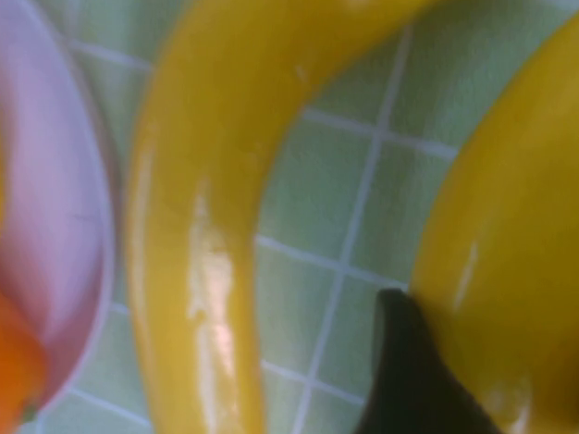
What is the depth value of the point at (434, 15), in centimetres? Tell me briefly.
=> That's 14.1 cm.
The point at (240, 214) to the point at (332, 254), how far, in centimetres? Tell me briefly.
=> My estimate is 3.2 cm.
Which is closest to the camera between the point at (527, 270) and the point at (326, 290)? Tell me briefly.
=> That's the point at (527, 270).
